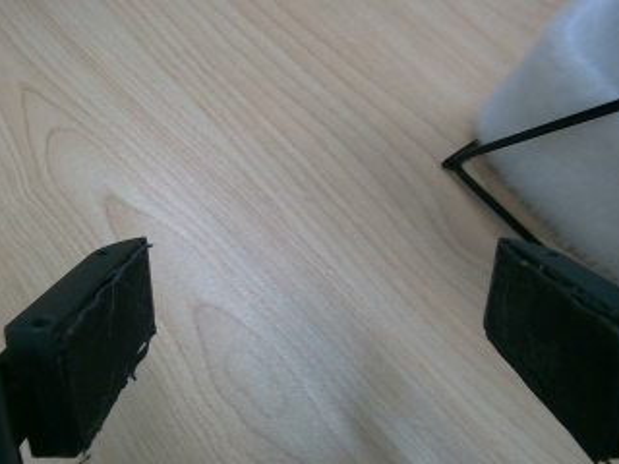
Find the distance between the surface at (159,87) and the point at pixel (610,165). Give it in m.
0.177

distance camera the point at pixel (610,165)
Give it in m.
0.141

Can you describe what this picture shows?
Two dark gripper fingers are above a light wood-grain surface, with a soft-looking pale grey object and a thin black wire or rod at the right.

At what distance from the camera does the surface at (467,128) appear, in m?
0.201

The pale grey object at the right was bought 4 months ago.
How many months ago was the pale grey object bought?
It was bought 4 months ago.

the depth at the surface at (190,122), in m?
0.180

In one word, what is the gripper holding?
Nothing

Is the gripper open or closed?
It is open.

